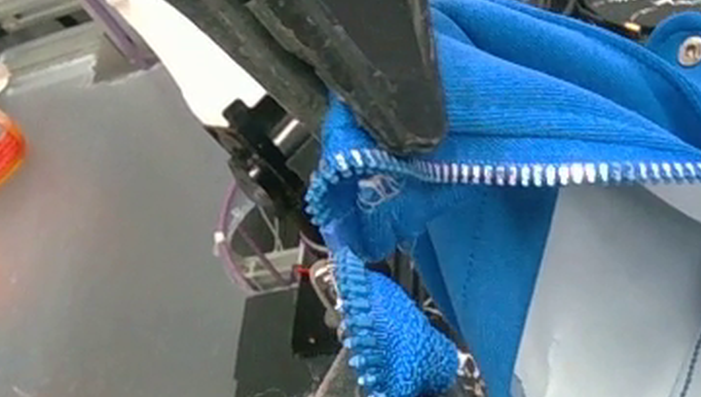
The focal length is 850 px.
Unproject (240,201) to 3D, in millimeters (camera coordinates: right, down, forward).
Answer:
(-83, 3, 666)

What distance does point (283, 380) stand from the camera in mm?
541

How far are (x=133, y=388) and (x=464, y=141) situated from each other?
500 mm

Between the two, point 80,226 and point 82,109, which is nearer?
point 80,226

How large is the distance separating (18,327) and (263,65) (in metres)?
0.615

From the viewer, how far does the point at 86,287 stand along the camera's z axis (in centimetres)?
68.4

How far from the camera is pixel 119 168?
2.496 feet

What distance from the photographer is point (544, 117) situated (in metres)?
0.150

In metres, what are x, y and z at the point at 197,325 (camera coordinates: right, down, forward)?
(-0.106, 0.091, 0.605)

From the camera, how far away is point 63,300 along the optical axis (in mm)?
686

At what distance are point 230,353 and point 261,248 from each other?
0.277ft

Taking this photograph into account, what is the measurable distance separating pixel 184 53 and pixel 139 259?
0.257m

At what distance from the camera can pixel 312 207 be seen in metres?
0.139

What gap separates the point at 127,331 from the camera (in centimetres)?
63.3

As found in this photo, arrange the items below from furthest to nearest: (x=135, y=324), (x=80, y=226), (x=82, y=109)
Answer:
(x=82, y=109) > (x=80, y=226) > (x=135, y=324)

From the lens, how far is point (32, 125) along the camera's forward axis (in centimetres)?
86.6

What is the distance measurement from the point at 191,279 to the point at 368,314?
1.738ft

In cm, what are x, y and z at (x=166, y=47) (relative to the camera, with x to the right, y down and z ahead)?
(-9.6, -7.9, 46.7)

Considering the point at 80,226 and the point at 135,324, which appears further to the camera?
the point at 80,226

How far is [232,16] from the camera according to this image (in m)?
0.136

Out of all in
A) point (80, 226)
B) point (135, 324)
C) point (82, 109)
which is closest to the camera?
point (135, 324)
